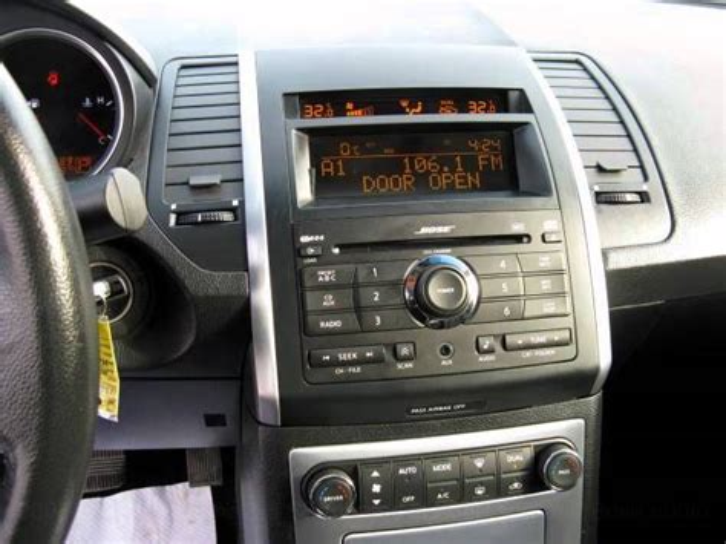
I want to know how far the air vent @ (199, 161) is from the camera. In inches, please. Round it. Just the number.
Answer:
36
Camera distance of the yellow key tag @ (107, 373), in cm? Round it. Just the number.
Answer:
82
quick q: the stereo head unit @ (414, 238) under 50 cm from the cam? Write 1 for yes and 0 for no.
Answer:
0
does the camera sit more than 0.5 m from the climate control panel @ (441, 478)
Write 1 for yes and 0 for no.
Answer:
1
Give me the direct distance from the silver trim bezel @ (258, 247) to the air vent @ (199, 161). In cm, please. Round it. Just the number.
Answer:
8
